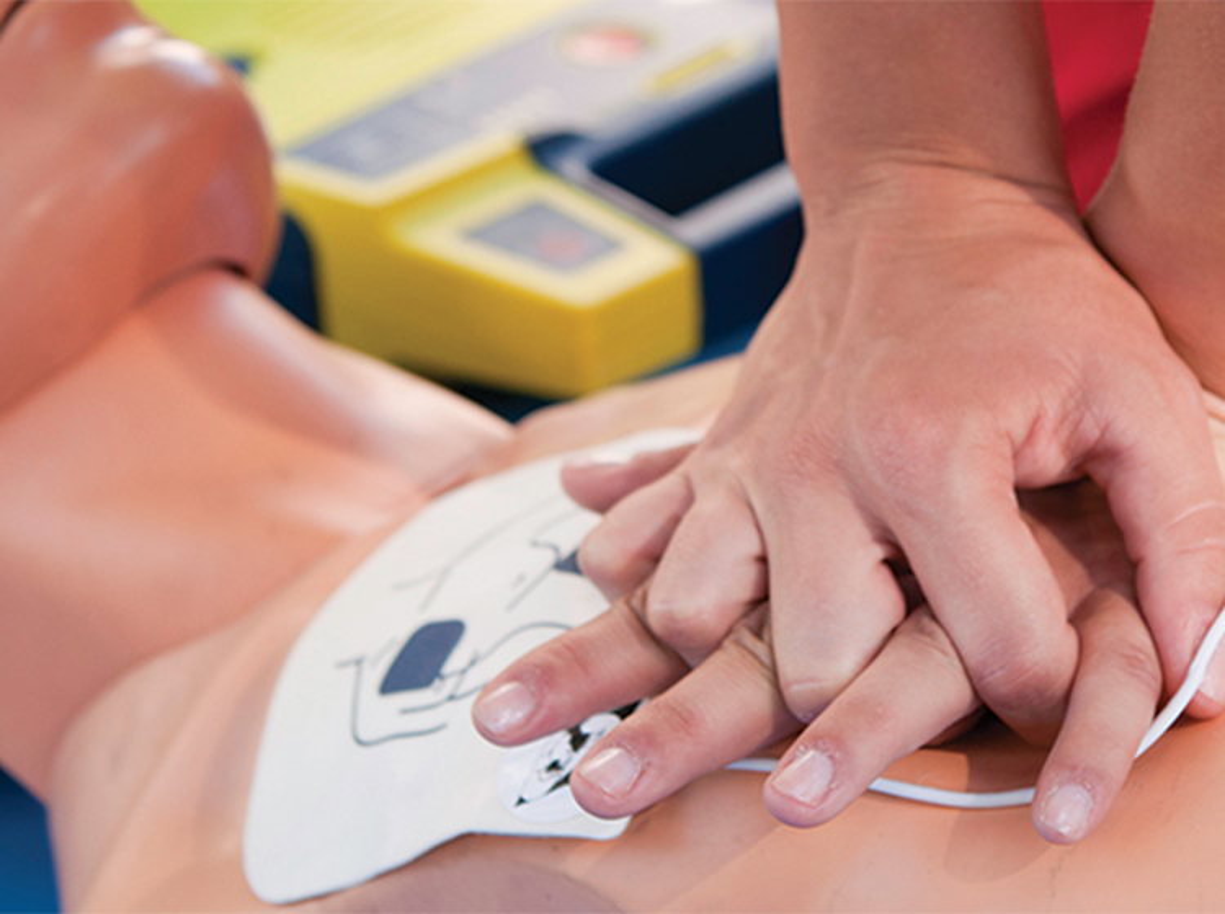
**Question:** The surface at (1184, 30) is how far from the aed electrode pad located at (420, 689)?
**Answer:** 8.0 inches

**Question:** Tell me the distance between the camera and the aed electrode pad located at (420, 689).
**Answer:** 16.7 inches

**Question:** Tell me how far it is between the surface at (815, 544) and the surface at (861, 591).
**Answer:** 0.5 inches

**Question:** From this vantage point, how far off is the surface at (1044, 229)?
**Answer:** 15.5 inches

**Question:** From where this photo was taken, how far away is the surface at (861, 591)?
**Answer:** 14.6 inches

**Question:** How far does the camera sit from the surface at (1184, 30)?
**Answer:** 14.5 inches

**Question:** Could you estimate how far the surface at (815, 544) is from the camera?
**Answer:** 14.7 inches

